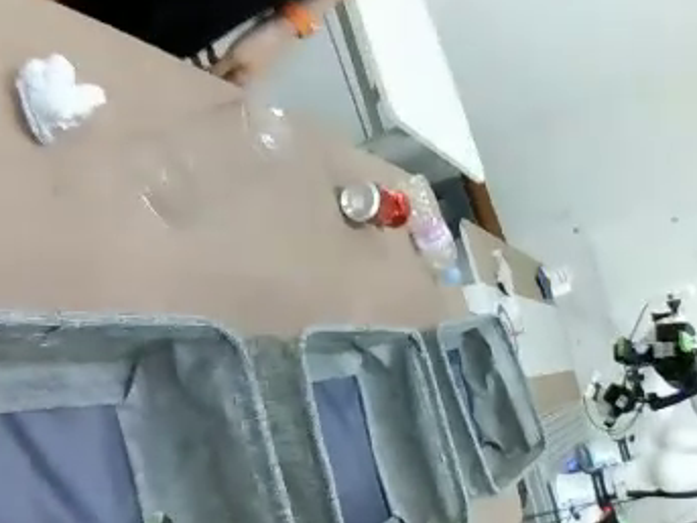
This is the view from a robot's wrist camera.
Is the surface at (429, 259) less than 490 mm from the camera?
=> No
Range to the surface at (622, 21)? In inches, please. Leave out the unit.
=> 116.6
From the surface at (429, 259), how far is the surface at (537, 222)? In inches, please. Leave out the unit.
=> 110.9
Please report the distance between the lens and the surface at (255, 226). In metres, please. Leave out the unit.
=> 0.695
